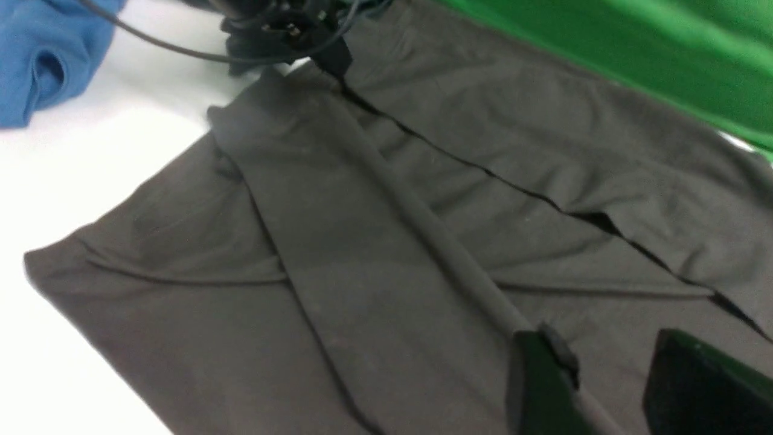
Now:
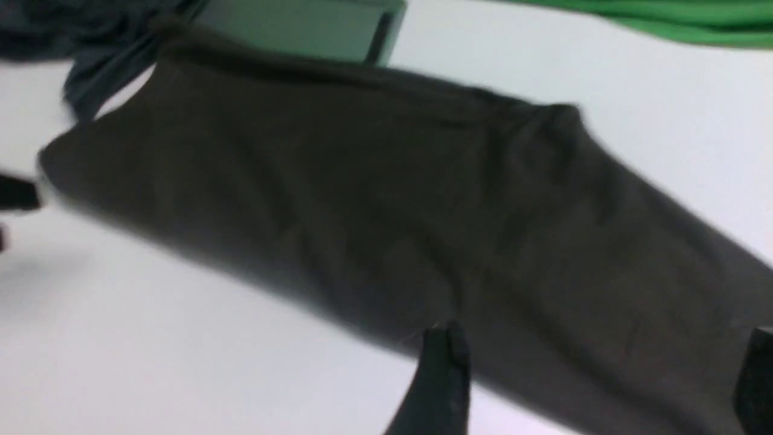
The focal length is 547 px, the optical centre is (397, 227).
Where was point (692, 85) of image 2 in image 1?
out of view
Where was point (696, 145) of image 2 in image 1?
out of view
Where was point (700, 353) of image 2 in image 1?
out of view
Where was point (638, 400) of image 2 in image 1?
out of view
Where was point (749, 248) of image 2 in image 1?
out of view
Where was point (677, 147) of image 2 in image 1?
out of view
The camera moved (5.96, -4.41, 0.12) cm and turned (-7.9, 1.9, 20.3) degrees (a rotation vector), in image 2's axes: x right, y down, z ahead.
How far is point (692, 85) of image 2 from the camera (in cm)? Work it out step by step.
Same point in image 1: out of view, so can't triangulate
Depth by eye ≈ 44.2 cm
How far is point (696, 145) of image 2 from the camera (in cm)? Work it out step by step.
Same point in image 1: out of view, so can't triangulate
Depth by eye ≈ 42.2 cm
